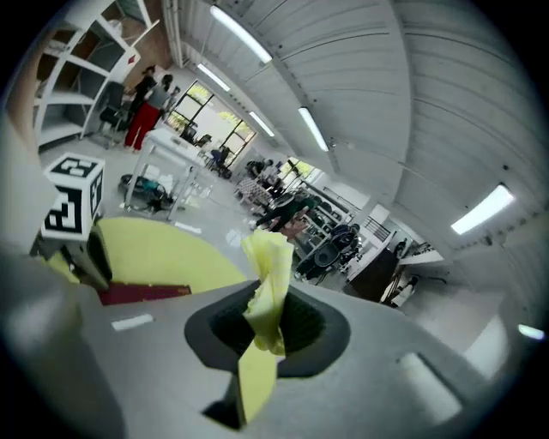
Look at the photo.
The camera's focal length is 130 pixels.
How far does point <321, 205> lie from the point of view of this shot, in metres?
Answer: 3.365
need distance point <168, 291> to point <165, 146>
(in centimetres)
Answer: 122.2
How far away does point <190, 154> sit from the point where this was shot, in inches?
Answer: 42.8
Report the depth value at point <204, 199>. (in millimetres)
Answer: 2383
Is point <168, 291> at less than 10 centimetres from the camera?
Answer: No
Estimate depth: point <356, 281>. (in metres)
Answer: 4.078
